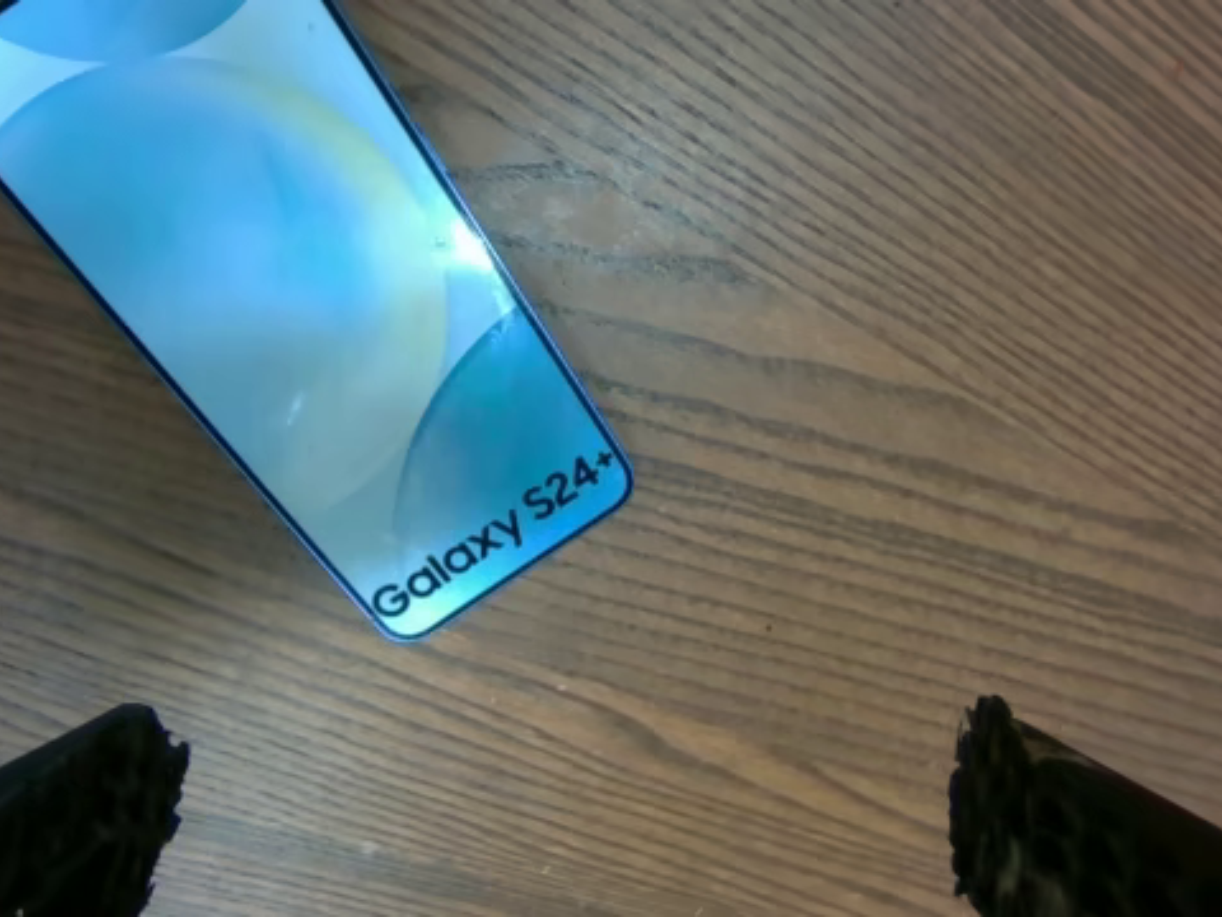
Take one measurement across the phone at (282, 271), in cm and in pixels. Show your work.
Real size ≈ 7.6 cm
Edges: (160, 376), (429, 146)
Apparent size = √((429 − 160)² + (376 − 146)²) = 354 px
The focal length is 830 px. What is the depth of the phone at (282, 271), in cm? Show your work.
Distance = focal length × real size / apparent size = 830 × 7.6 / 354 = 17.8 cm
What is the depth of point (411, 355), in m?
0.19
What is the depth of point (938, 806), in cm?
28.2
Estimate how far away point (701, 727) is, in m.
0.25
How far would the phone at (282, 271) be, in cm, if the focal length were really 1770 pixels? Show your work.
Distance = focal length × real size / apparent size = 1770 × 7.6 / 354 = 38.0 cm
